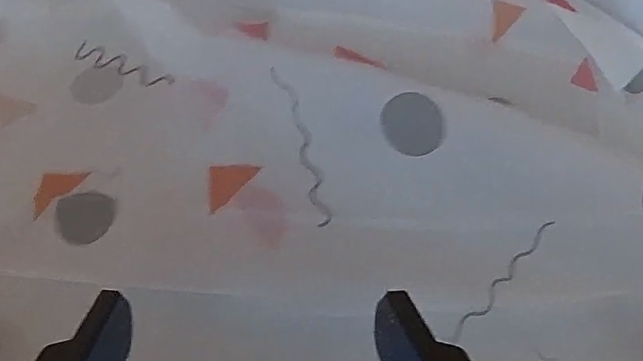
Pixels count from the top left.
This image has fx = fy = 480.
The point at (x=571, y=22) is 1.2 in above the table.
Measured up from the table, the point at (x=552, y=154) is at 1.7 in.
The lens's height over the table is 7.7 in.
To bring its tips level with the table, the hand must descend 2.7 in.
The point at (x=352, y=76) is 1.3 in above the table.
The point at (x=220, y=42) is 0.9 in above the table.
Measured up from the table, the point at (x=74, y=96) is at 0.0 in.
